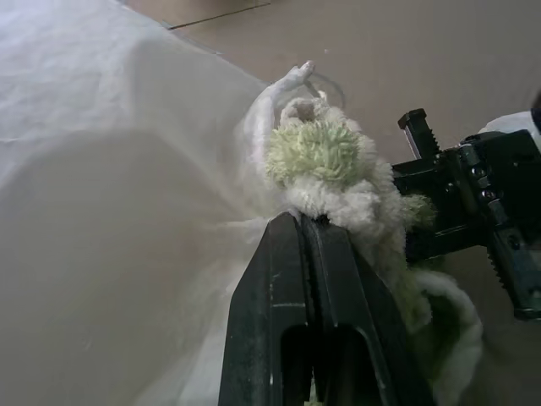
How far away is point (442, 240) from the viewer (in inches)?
4.74

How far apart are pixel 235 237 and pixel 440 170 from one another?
7.9 centimetres

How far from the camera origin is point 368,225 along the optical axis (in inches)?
3.32

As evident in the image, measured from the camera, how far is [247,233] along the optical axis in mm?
111

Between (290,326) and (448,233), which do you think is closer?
(290,326)

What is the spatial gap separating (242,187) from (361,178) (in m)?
0.04

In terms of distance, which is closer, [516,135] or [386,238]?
[386,238]

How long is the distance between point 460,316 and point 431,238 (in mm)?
29

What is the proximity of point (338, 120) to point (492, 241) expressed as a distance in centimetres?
6.9

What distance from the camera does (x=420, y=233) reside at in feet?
0.40

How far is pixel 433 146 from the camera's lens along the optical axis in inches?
6.01

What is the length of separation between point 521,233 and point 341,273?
0.09 meters

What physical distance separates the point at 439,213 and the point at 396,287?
1.69 inches

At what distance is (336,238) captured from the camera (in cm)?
7.5

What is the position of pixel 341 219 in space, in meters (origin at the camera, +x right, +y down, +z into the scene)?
(0.017, 0.004, 0.081)

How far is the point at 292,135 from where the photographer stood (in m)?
0.10

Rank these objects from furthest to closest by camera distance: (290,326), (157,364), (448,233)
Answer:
(448,233), (157,364), (290,326)

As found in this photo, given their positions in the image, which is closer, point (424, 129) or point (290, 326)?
point (290, 326)

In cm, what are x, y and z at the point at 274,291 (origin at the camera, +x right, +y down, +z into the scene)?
(0.1, 1.7, 6.3)

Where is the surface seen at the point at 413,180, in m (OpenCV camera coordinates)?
(0.050, -0.008, 0.117)

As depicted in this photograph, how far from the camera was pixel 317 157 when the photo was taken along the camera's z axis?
8.8 cm

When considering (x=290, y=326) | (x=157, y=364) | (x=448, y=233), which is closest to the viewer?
(x=290, y=326)

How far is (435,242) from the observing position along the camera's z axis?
119mm
